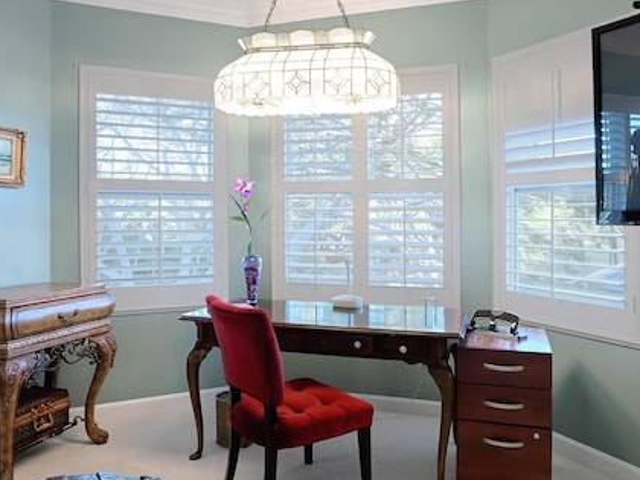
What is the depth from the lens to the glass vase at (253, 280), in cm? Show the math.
Edge pixels: (253, 253), (249, 304)
Real size across the view ≈ 29.7 cm
Size in the image = √((253 - 249)² + (304 - 253)²) = 51 px
Focal length ≈ 550 px
Distance = focal length × real size / size in the image = 550 × 29.7 / 51 = 320.3 cm
